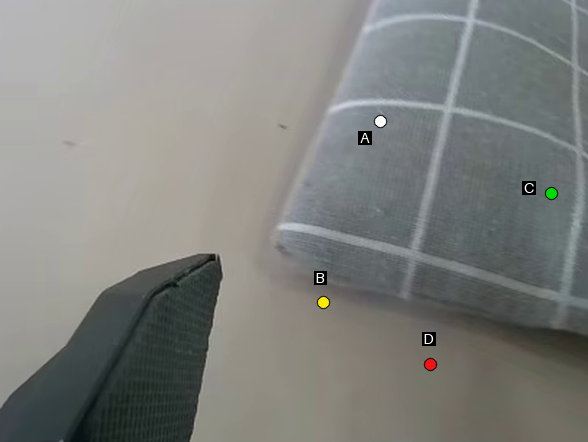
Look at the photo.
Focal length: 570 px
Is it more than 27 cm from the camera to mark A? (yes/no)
no
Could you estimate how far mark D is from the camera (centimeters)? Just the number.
11.5
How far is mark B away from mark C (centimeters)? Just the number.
5.9
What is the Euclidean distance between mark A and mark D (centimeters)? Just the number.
6.1
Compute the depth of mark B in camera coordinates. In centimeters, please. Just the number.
12.5
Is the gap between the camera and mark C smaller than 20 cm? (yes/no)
yes
